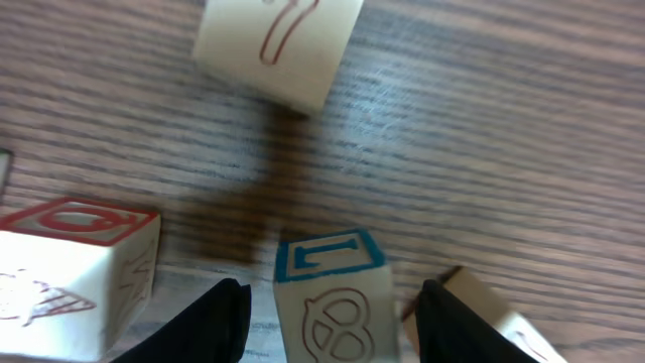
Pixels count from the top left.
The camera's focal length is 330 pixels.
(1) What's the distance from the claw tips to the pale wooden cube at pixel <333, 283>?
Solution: 18 millimeters
